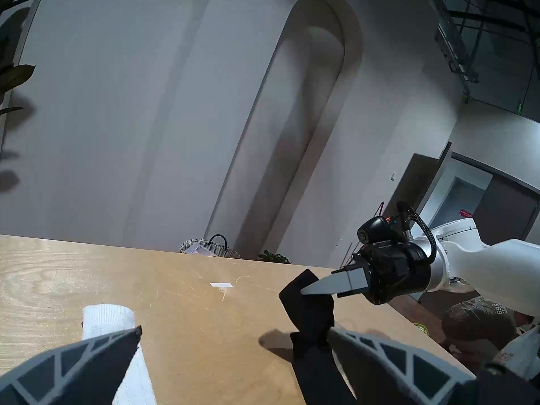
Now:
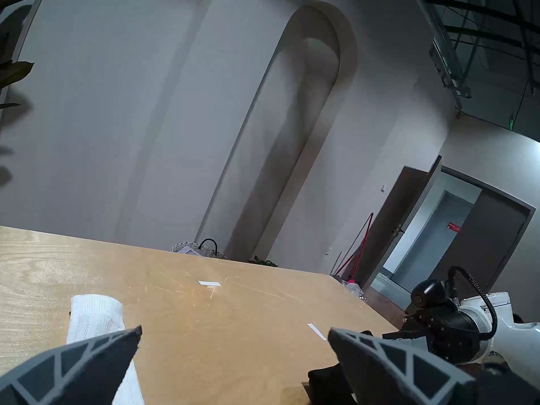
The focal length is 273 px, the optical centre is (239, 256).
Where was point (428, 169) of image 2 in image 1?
[438, 156]
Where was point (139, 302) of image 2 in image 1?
[151, 308]
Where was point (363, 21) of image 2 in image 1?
[367, 8]
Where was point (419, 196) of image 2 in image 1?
[429, 184]
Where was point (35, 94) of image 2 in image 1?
[38, 97]
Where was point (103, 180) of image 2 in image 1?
[110, 180]
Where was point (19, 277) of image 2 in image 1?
[30, 288]
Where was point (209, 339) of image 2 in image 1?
[222, 344]
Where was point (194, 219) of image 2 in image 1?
[203, 215]
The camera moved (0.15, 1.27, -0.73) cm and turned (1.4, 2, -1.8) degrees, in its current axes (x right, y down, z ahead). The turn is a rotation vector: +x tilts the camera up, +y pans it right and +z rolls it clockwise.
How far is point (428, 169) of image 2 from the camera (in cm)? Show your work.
Match in image 1: (438, 156)
Lens distortion: too large to triangulate
Depth ≈ 382.5 cm
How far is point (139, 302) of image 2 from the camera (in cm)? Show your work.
Match in image 1: (151, 308)
Lens distortion: small
With the camera's turn undone = (151, 308) rotated by (-1.4, -2, 1.8) degrees = (138, 313)
Shift in y = 313 − 302 = 11 px
Pixels from centre = 313 − 256 = 57 px
Depth = (focal length × move down − pixels from centre × move ahead) ÷ shift = (273 × 1.27 − 57 × (-0.73)) ÷ 11 = (346.71 − (-41.61)) ÷ 11 = 388.32 ÷ 11 = 35.3 cm
